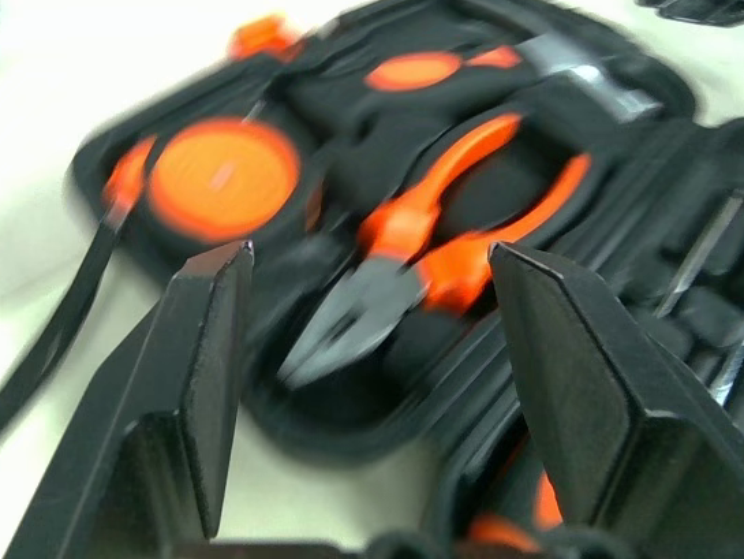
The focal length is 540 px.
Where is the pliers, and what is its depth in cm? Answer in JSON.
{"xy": [363, 306], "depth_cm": 15.2}
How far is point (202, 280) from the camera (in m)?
0.08
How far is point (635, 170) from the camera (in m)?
0.20
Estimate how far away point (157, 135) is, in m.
0.18
